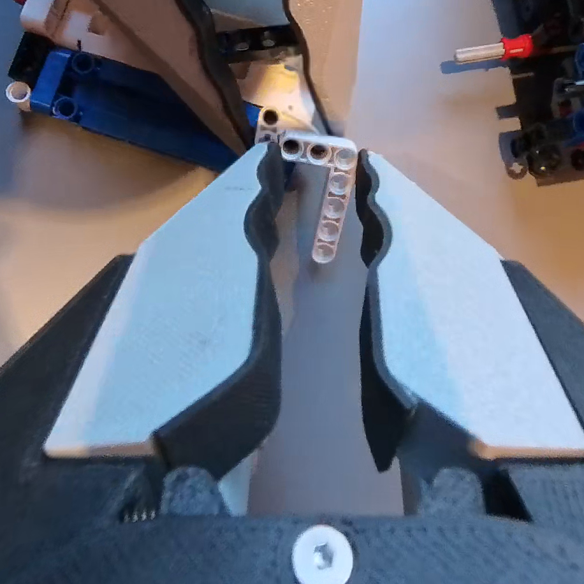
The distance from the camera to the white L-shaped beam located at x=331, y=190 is fifteen centimetres.
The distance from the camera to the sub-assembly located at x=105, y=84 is sixteen centimetres.
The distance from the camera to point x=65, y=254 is seventeen centimetres.
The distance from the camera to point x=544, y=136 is fourteen centimetres.
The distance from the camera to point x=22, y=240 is seventeen centimetres.
